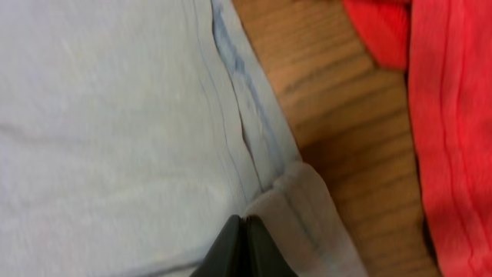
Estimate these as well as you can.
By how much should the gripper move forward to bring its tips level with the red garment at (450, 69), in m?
Around 0.032 m
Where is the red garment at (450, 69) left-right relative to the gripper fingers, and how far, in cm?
Right by 8.5 cm
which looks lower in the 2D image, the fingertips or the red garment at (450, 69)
The fingertips
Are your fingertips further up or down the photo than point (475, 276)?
Up
